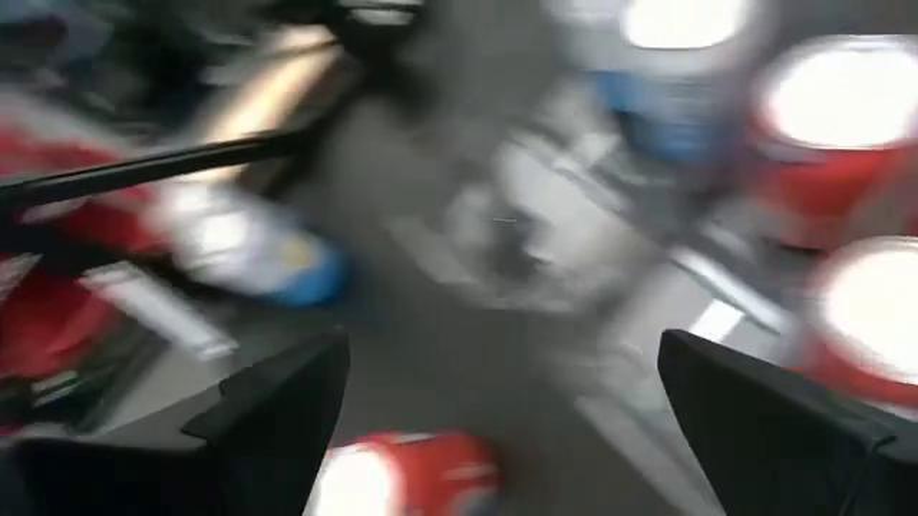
The bins located at (663,318) within 50 centimeters of the fingers' ends? Write 1 for yes and 0 for no. 1
